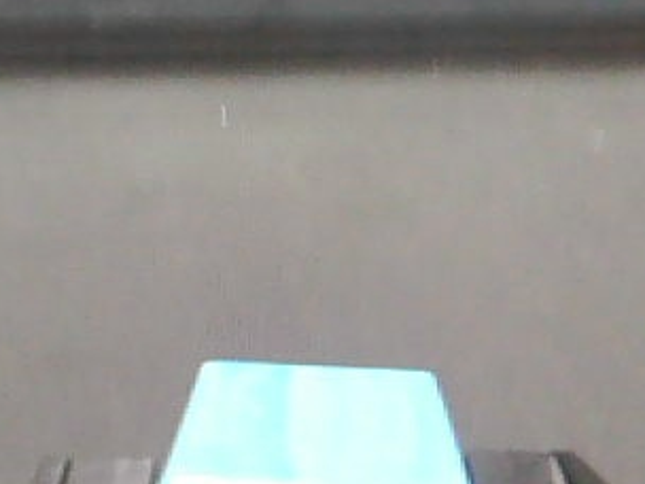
The depth of the belt @ column 264, row 198 exceeds that of the light blue block @ column 308, row 423 by 24.5 inches.
The spot at column 15, row 54 has a depth from the camera of 36.5 inches.
Seen from the camera, the spot at column 5, row 310 lies further off than the spot at column 204, row 480 by about 20.4 inches.
